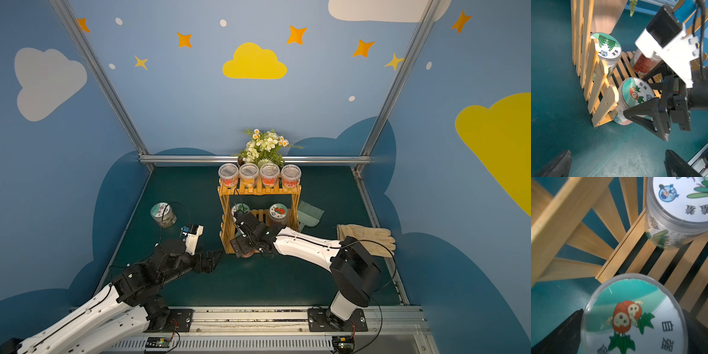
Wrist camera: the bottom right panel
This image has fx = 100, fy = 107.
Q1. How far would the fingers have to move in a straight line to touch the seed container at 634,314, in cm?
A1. Approx. 2.6 centimeters.

